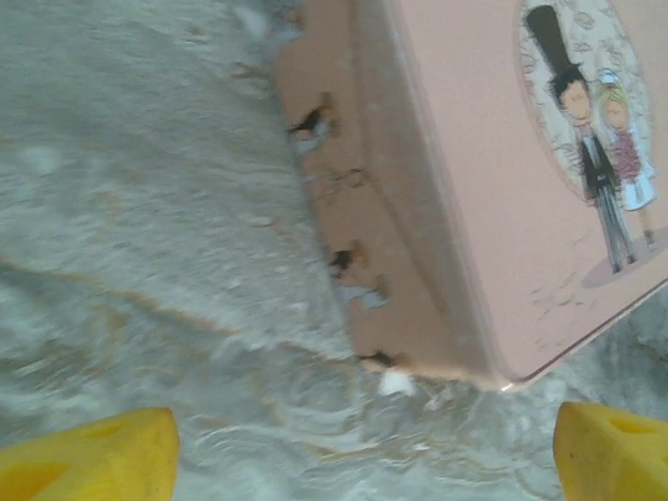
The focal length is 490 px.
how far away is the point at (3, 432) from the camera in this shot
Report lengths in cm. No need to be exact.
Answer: It's about 16 centimeters away.
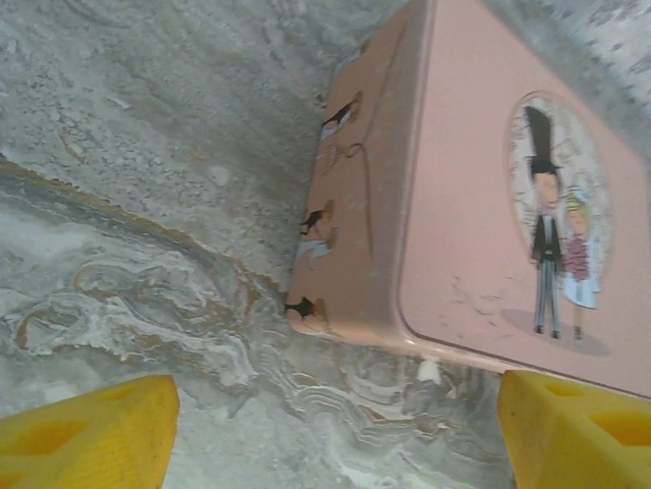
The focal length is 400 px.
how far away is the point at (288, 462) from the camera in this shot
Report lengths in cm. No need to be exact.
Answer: It's about 20 centimeters away.
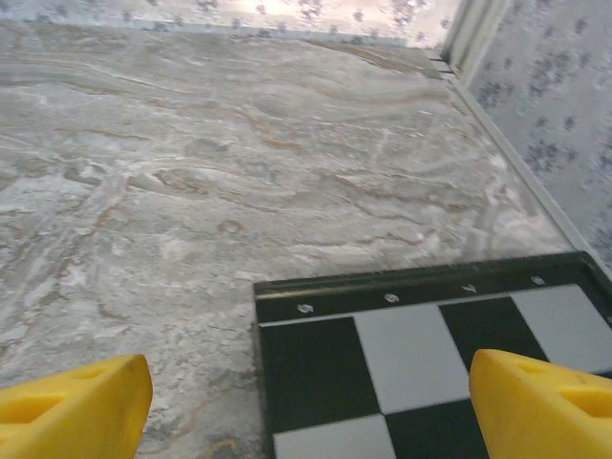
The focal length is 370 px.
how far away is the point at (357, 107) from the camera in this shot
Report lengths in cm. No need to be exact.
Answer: It's about 34 centimeters away.
